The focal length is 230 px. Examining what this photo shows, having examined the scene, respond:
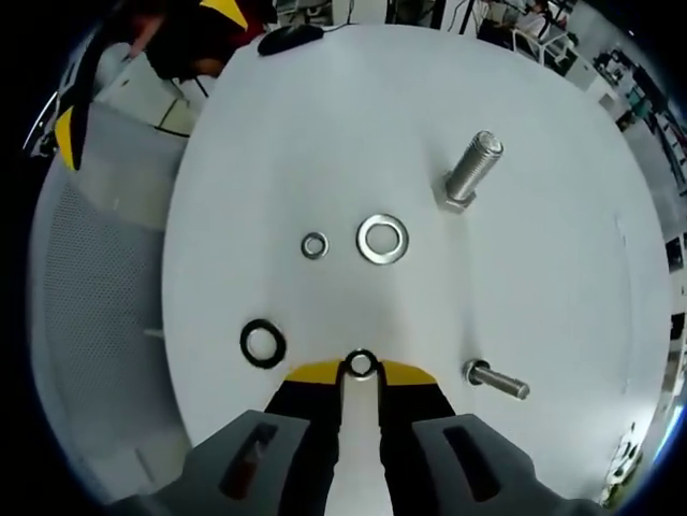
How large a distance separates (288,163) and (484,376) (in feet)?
0.69

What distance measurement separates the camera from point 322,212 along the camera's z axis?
0.518 feet

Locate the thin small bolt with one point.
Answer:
(495, 380)

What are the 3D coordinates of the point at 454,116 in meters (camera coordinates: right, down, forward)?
(0.104, -0.147, 0.178)

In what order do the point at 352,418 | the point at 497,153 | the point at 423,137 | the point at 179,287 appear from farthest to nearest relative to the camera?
the point at 423,137, the point at 179,287, the point at 352,418, the point at 497,153

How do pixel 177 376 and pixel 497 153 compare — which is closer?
pixel 497 153

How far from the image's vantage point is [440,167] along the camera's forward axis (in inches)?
6.46

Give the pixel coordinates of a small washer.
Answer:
(363, 363)

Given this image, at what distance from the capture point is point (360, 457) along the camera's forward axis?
0.12 metres

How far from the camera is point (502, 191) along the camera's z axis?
159mm

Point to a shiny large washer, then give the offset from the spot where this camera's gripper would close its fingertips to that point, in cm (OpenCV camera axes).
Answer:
(383, 238), offset (1.8, -7.8, 2.7)

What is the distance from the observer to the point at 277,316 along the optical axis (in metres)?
0.14

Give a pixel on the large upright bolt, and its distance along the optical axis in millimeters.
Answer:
[473,167], 112 millimeters

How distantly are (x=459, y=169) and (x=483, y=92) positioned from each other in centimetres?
19.6

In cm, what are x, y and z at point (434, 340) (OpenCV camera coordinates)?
(5.4, 5.1, 13.7)

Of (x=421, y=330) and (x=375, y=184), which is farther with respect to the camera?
(x=375, y=184)

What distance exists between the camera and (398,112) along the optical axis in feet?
0.59

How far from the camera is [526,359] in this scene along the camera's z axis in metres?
0.13

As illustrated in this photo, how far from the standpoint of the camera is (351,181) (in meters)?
0.16

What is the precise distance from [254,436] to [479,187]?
209mm

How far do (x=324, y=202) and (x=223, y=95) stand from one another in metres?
0.23
